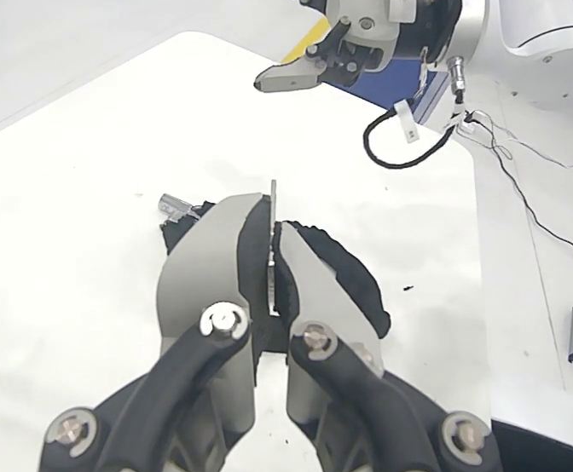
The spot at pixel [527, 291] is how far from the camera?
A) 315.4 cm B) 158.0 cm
B
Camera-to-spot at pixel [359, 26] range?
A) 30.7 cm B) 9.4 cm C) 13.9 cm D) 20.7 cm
A
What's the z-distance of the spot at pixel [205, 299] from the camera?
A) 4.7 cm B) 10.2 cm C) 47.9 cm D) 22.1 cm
B
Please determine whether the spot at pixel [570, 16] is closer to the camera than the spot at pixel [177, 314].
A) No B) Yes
A
